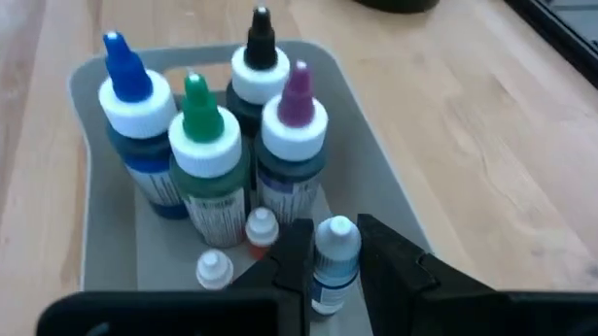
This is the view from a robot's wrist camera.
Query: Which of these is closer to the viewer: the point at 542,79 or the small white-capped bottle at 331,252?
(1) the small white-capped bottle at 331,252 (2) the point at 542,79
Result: (1)
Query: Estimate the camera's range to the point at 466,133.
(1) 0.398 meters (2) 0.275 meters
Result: (2)
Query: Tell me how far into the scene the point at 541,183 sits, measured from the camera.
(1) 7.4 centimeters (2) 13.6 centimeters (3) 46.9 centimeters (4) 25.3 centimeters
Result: (4)
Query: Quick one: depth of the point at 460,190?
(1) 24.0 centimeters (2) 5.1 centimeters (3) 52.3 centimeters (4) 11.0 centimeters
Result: (1)
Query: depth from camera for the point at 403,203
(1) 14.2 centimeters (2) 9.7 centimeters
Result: (1)
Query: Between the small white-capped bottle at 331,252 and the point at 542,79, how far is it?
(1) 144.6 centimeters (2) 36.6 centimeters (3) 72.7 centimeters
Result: (2)
